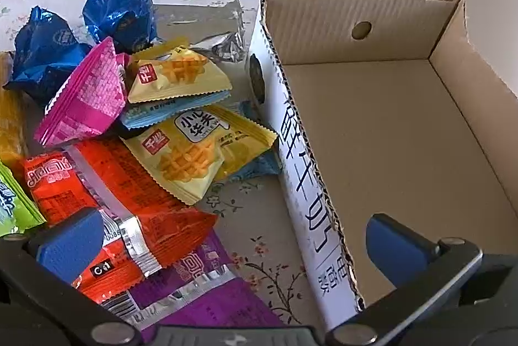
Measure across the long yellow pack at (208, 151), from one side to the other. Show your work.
Actual size ≈ 5.1 cm
Opposite edges: (181, 113), (227, 176)
Apparent size = √((227 - 181)² + (176 - 113)²) = 78 px
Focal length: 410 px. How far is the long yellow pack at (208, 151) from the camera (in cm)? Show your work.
Depth = focal length × actual size / apparent size = 410 × 5.1 / 78 = 26.8 cm
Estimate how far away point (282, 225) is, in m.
0.258
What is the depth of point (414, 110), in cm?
32.5
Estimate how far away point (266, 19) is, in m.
0.289
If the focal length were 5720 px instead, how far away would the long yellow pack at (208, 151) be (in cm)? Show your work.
Depth = focal length × actual size / apparent size = 5720 × 5.1 / 78 = 374.0 cm
